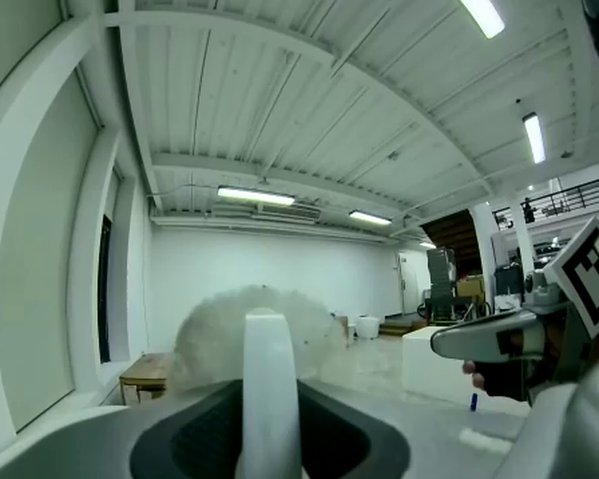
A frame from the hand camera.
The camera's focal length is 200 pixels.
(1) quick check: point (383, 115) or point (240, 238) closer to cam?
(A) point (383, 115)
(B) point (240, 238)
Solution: A
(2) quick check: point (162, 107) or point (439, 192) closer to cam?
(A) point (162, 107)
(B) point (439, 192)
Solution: A
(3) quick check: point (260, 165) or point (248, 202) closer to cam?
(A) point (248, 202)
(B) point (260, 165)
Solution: B
